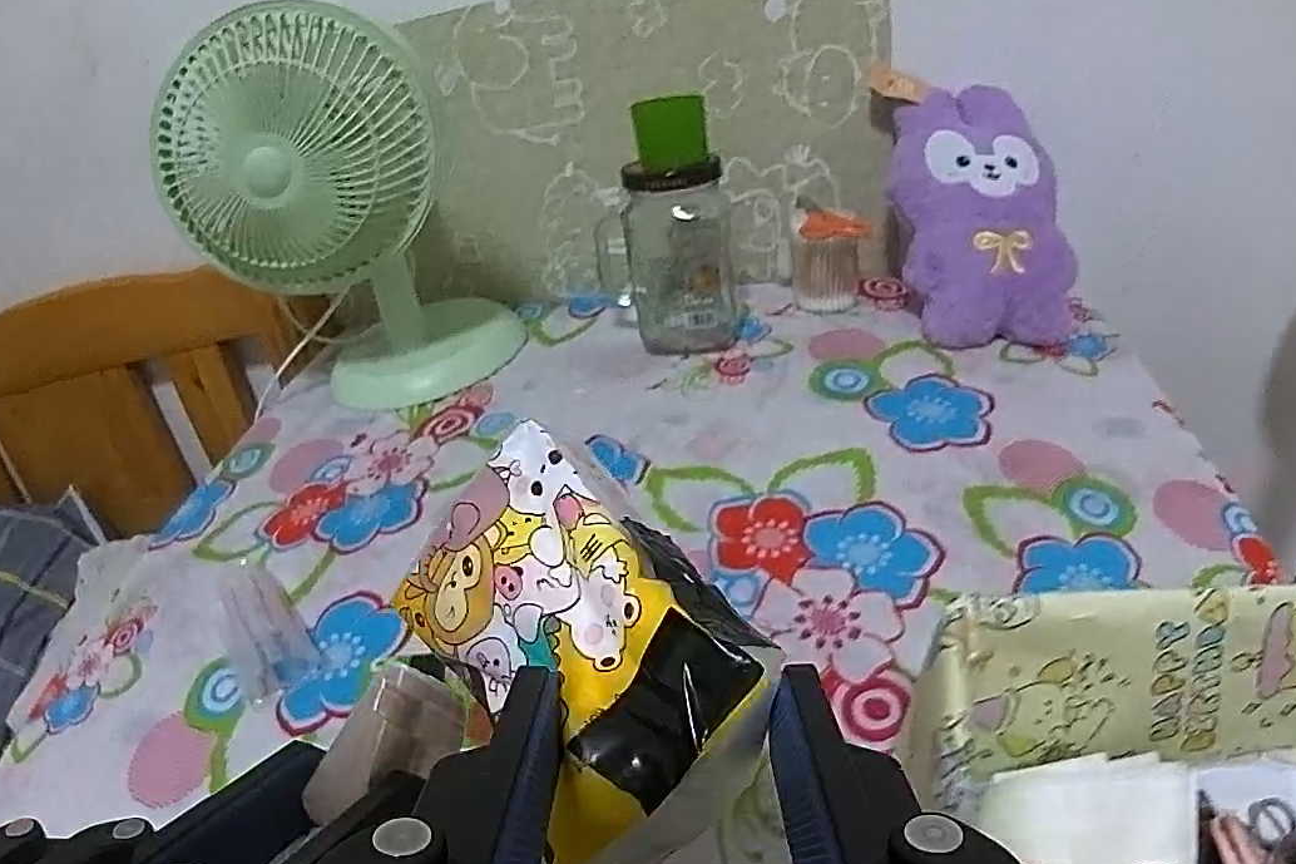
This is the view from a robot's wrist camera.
Prompt: Which would survive longer if the image were gradually cropped from the right: the small jar @ (673, 215) or the purple plush toy @ (987, 266)?
Response: the small jar

Prompt: If the two objects switched spots, which would shift right in the camera's view, the purple plush toy @ (987, 266) or the small jar @ (673, 215)?
Response: the small jar

